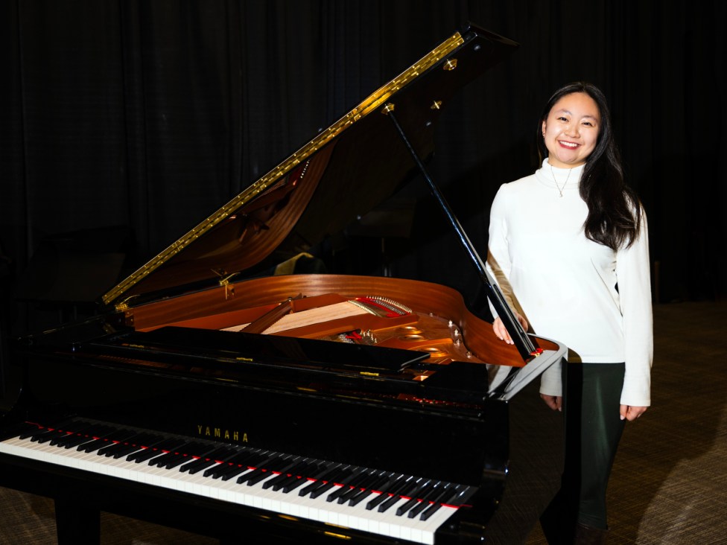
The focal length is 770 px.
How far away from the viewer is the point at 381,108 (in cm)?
205

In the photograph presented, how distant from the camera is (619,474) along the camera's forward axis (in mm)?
3403

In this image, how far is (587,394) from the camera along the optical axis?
214 centimetres

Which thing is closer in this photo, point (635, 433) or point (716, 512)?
point (716, 512)

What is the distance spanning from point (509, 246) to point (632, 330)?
42 cm

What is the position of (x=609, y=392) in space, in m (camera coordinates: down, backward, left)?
(0.33, -2.13, -0.67)

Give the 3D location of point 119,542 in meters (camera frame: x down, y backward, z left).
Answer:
(0.98, -2.81, 0.89)

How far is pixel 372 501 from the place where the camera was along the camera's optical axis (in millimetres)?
1468

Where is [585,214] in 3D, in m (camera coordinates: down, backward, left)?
(-0.15, -2.09, -0.59)

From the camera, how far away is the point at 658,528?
2891 mm

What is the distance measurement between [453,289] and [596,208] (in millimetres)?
788

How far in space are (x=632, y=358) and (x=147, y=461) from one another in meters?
1.25

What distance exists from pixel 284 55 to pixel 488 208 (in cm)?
219

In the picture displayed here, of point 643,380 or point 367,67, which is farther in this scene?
point 367,67

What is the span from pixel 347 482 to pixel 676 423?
304 cm

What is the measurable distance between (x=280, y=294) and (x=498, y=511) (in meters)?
1.73

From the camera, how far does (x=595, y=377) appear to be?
212 cm

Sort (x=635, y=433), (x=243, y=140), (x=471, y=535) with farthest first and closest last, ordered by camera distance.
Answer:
1. (x=243, y=140)
2. (x=635, y=433)
3. (x=471, y=535)

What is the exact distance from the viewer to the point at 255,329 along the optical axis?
246 cm

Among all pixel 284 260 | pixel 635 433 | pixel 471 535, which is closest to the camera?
pixel 471 535

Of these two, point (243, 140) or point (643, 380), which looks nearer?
point (643, 380)

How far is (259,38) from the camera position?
521 cm

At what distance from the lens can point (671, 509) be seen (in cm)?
305
